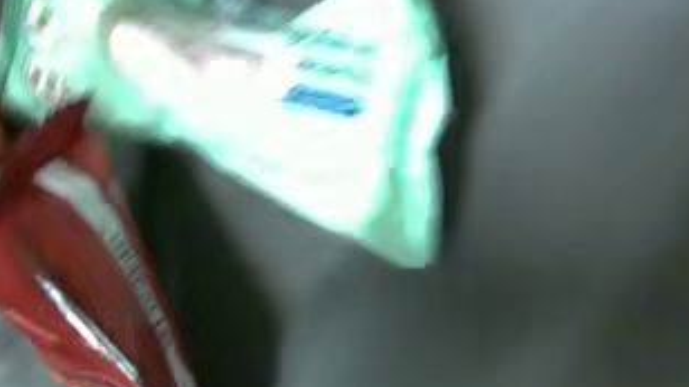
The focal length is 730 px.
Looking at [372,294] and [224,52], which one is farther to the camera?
[372,294]

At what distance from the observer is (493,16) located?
0.210 m

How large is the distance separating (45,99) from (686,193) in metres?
0.172

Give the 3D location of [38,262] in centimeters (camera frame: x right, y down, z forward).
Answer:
(-6.6, 1.5, 14.8)

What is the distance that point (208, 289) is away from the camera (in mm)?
208

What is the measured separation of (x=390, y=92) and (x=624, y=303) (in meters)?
0.095

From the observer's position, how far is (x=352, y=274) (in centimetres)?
21.1

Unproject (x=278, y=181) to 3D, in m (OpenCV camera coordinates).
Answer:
(-0.016, -0.003, 0.174)

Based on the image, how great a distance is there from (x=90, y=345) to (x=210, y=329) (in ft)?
0.191

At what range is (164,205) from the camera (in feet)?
0.679

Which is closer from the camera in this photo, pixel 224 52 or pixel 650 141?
pixel 224 52

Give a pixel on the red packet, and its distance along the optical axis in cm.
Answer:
(103, 343), 15.5 cm

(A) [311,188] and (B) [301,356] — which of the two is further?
(B) [301,356]

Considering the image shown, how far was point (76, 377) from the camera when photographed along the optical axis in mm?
159

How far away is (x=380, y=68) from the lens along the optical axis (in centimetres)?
16.9

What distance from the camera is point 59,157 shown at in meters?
0.163

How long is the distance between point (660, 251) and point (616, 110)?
40mm

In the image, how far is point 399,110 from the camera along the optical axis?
0.568 feet
